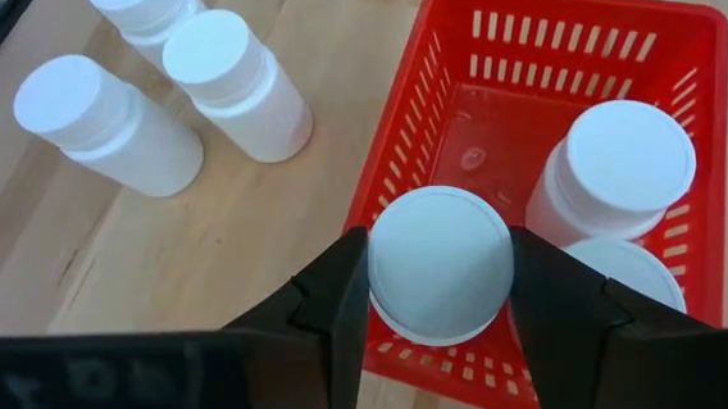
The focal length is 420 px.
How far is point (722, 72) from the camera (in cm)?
14.6
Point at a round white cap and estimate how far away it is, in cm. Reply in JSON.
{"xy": [441, 257], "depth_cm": 9.8}
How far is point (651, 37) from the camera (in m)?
0.168
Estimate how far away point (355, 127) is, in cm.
22.0
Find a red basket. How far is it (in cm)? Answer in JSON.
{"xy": [524, 53], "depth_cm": 19.3}
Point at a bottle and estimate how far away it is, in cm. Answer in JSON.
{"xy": [77, 105], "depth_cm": 15.9}
